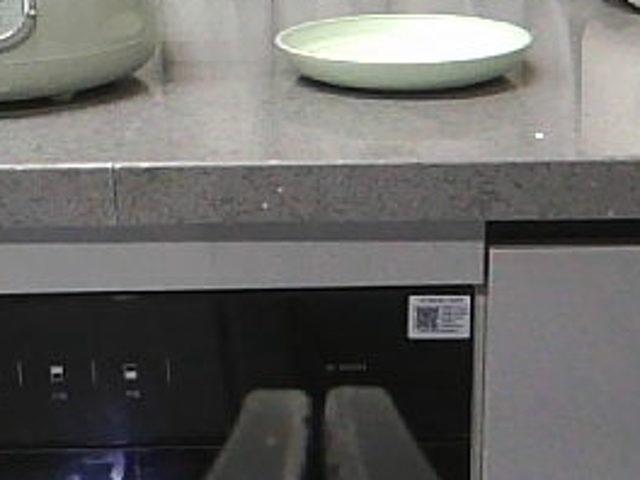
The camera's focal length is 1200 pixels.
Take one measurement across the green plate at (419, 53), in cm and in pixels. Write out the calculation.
True span ≈ 17.7 cm
Opposite edges: (284, 53), (524, 53)
Span in the image = 524 − 284 = 240 px
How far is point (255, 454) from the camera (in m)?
0.101
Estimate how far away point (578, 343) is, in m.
0.769
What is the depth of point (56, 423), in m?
0.793
